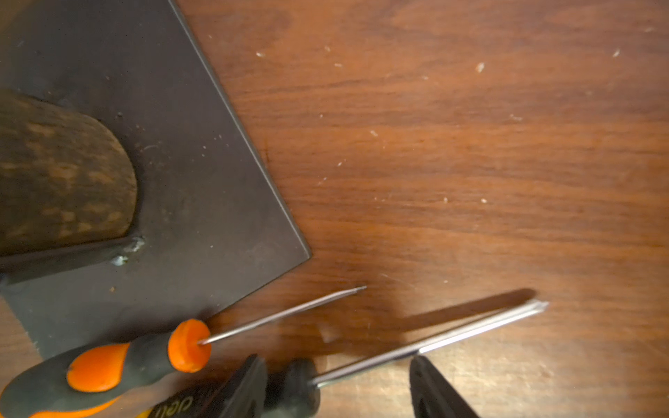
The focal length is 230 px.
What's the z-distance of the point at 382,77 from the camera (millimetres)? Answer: Approx. 95mm
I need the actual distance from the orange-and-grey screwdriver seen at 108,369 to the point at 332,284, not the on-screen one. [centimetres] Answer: Approx. 9.4cm
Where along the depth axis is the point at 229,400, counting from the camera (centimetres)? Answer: Approx. 6.8cm
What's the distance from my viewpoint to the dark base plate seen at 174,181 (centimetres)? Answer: Approx. 10.0cm
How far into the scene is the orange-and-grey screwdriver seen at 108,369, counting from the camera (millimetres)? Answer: Approx. 92mm
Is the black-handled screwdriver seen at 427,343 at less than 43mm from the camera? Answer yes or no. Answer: No
